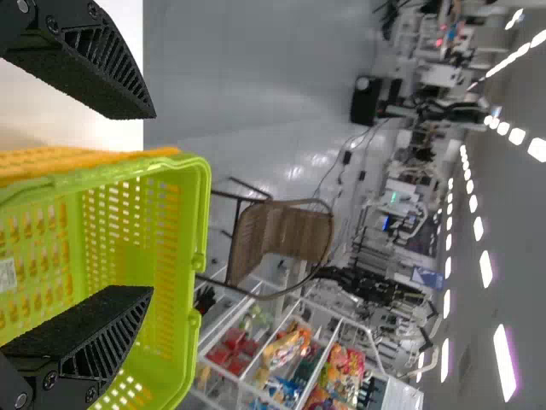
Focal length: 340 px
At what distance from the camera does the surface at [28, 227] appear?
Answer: ~40.4 cm.
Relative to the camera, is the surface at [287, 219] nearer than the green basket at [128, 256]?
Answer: No.
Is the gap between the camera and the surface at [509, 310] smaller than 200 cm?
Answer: No.
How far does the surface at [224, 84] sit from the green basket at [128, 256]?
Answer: ~158.5 cm.
